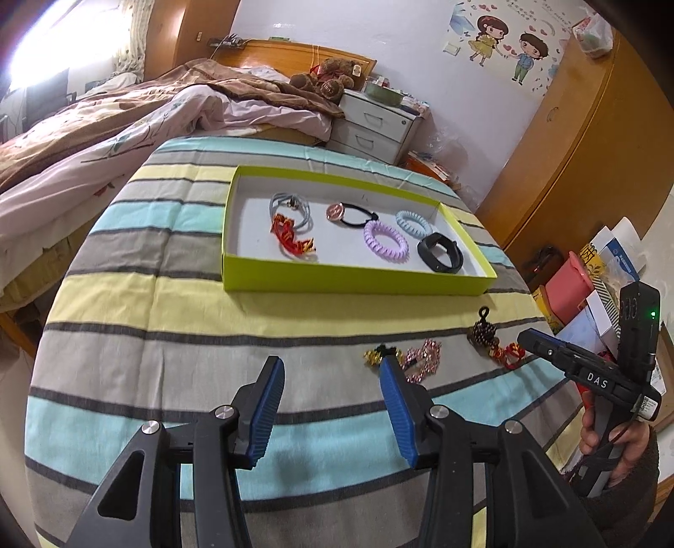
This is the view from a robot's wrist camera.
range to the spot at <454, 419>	71 millimeters.
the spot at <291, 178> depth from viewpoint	270 millimeters.
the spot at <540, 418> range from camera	183 millimeters.
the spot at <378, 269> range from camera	192 millimeters.
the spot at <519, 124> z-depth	1057 millimeters.
